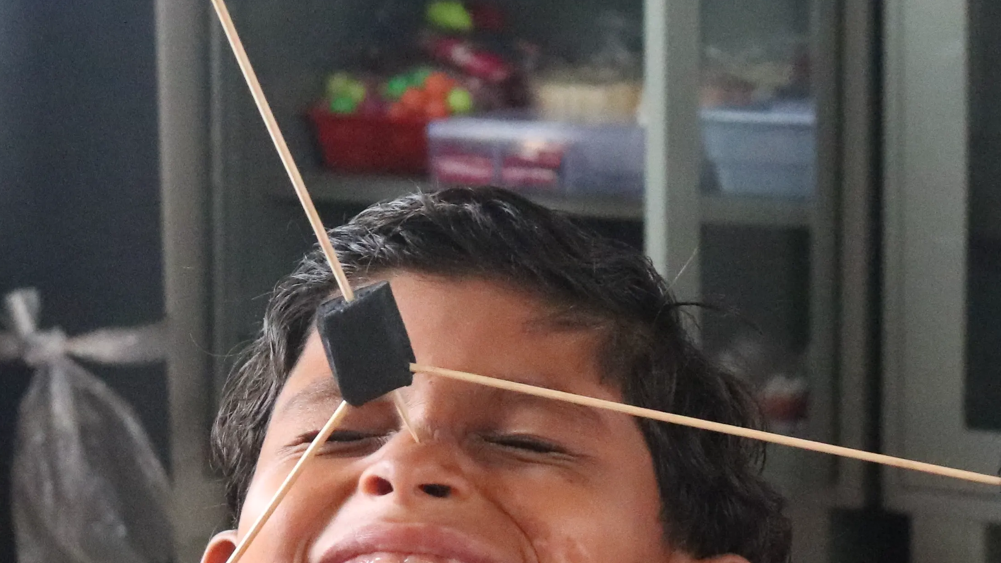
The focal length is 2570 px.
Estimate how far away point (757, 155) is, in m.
3.539
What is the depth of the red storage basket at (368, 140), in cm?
402.0
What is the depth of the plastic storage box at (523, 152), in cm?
378.3
